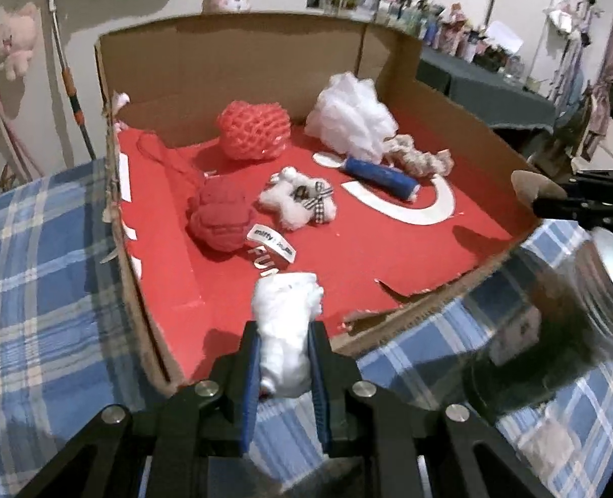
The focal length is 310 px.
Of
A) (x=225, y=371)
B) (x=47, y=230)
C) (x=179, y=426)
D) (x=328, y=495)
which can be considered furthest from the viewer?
(x=47, y=230)

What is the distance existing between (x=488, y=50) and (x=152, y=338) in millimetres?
1797

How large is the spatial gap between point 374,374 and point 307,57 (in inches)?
12.14

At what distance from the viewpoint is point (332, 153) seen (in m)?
0.322

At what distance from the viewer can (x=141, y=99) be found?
0.231 m

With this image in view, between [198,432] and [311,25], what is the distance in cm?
34.5

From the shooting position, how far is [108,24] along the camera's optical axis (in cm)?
66.8

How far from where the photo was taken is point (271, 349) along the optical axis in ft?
0.354

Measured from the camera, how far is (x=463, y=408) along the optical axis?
0.225 ft

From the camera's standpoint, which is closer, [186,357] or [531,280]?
[186,357]

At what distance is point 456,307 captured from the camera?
8.33 inches

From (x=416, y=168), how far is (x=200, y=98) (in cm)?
23.2

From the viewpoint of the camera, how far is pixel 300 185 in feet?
0.824

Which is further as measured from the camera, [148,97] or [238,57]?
[238,57]

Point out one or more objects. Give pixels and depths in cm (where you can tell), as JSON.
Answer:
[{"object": "blue roll", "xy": [382, 177], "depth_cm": 28.2}, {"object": "white bath pouf", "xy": [351, 114], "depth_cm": 28.7}, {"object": "checked bow", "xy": [318, 202], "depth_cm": 23.7}, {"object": "open cardboard box", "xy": [233, 54], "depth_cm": 24.9}, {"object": "red mesh ball", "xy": [253, 129]}, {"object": "knotted cloth rope", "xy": [422, 160]}]

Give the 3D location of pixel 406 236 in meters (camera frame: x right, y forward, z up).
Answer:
(0.084, 0.250, 0.010)

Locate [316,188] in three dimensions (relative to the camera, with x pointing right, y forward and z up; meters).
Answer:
(0.008, 0.244, 0.048)

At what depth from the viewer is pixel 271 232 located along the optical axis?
0.205 meters
